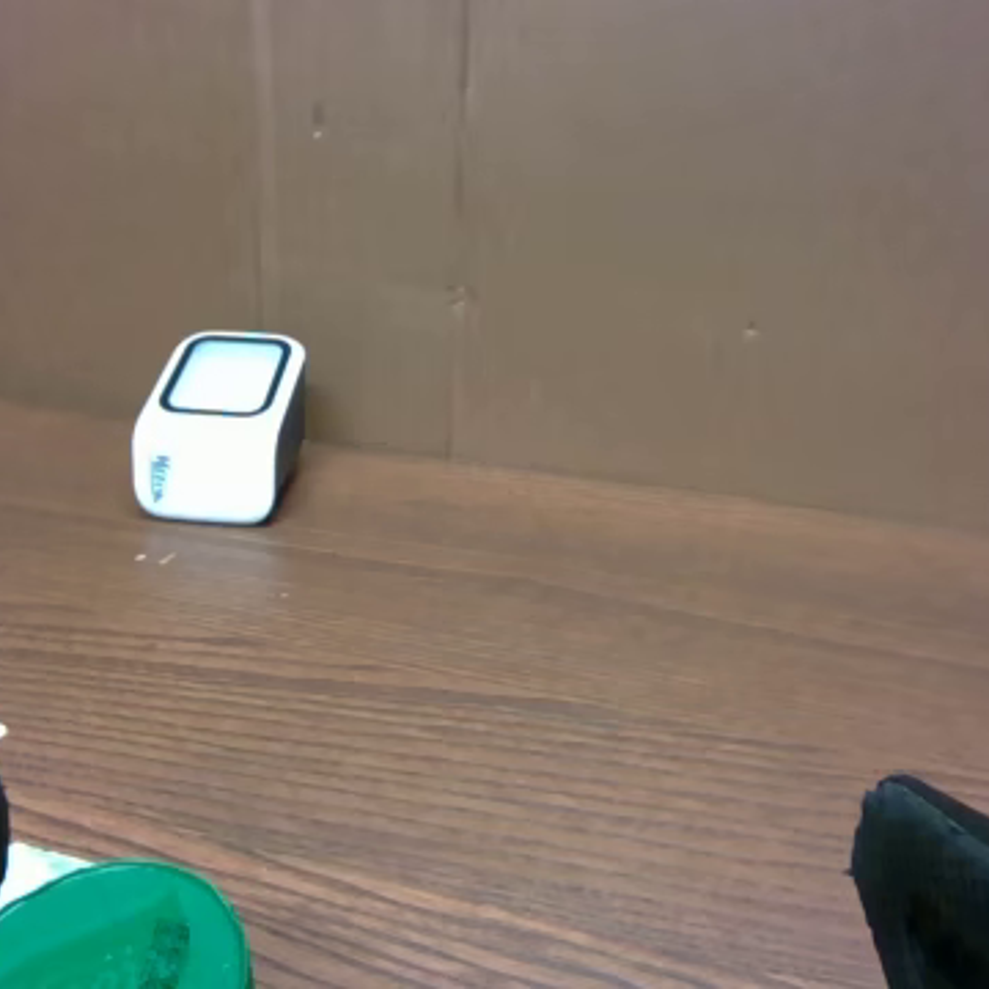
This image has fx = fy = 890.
1. To grab the green-lidded jar at (x=122, y=924), do I steer left or right? Return JSON.
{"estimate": "left"}
2. How much more forward travel do the fingers need to be level with the green-lidded jar at (x=122, y=924) in centimetres? Return JSON.
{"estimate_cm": 6.8}
3. vertical offset of the green-lidded jar at (x=122, y=924) from the tool axis in the tool frame in centimetres? Return JSON. Positive means down.
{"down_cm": 10.0}
